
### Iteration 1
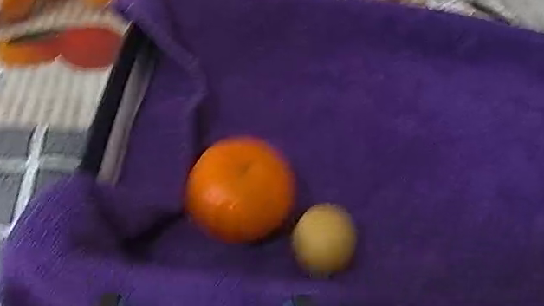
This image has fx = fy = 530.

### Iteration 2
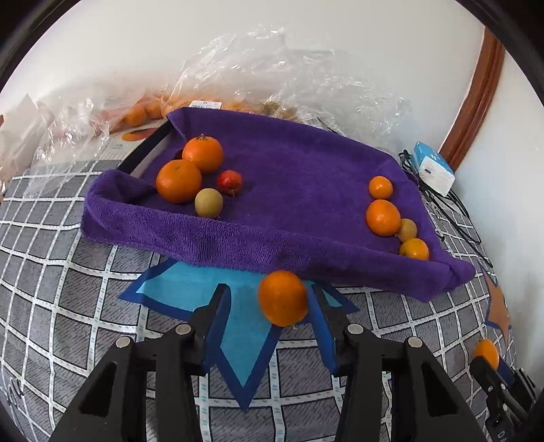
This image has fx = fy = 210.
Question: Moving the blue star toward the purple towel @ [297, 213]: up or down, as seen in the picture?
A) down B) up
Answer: B)

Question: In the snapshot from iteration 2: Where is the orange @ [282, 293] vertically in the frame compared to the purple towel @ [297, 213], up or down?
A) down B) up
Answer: A)

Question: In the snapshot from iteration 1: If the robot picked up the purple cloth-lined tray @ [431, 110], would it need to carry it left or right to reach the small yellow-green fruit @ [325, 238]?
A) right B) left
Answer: B)

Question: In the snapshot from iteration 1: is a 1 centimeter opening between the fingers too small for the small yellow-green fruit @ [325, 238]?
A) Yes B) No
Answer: A)

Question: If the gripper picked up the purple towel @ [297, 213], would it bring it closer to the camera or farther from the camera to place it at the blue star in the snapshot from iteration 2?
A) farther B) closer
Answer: B)

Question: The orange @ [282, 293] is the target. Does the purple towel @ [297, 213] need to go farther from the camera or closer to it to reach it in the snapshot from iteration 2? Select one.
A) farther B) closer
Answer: B)

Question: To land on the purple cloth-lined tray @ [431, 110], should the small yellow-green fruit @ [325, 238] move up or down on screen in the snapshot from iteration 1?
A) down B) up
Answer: B)

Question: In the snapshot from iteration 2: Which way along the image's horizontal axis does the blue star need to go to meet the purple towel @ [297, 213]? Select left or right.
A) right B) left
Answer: A)

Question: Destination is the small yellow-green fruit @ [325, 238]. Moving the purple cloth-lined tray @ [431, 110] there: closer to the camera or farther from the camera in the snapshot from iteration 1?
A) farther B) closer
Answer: B)

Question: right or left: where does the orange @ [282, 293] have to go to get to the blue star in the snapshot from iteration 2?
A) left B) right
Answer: A)

